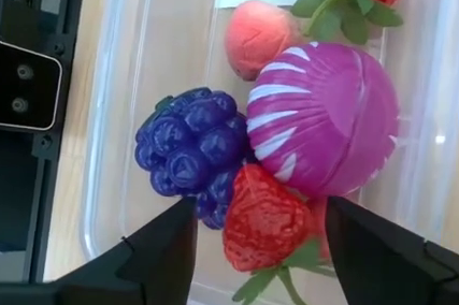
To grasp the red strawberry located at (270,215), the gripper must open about 2.3 cm.
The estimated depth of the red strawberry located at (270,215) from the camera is 10.5 cm.
